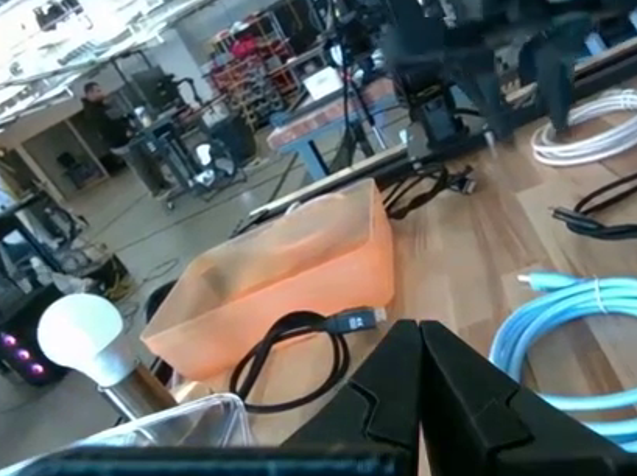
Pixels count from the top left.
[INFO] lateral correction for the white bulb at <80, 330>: left
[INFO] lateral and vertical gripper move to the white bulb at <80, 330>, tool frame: 9.5 inches to the left / 4.9 inches down
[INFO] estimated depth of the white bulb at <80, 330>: 15.1 inches
